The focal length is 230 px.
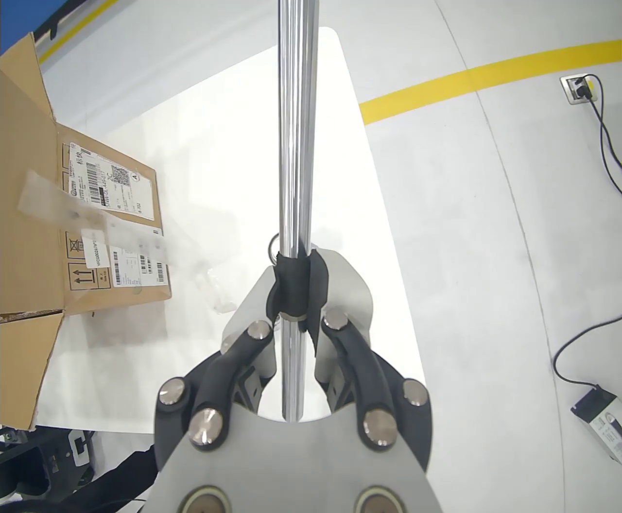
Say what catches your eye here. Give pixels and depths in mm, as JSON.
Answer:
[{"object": "shiny rod", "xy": [294, 145], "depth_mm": 91}]

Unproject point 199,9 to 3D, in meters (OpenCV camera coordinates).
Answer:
(-0.586, -1.394, 1.179)

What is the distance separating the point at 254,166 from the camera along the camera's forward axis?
14.55 inches

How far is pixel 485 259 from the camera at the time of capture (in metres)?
0.822

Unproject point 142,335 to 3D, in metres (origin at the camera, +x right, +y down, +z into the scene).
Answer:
(-0.293, 0.139, 0.419)

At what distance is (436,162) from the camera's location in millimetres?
884

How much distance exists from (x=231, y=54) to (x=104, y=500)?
6.161 ft

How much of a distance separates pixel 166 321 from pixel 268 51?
48.8 centimetres

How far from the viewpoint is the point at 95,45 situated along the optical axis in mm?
1366

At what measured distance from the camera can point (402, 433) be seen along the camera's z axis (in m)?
0.060

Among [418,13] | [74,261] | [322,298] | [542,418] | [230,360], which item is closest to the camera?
[230,360]

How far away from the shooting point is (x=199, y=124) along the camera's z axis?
0.397 m

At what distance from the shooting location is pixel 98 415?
44.5 cm

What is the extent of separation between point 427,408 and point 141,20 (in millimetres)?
2204

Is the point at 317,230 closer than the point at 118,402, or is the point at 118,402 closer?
the point at 317,230

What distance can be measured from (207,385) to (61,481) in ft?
6.398

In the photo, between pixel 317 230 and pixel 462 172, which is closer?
pixel 317 230

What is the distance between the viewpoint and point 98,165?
1.006 ft
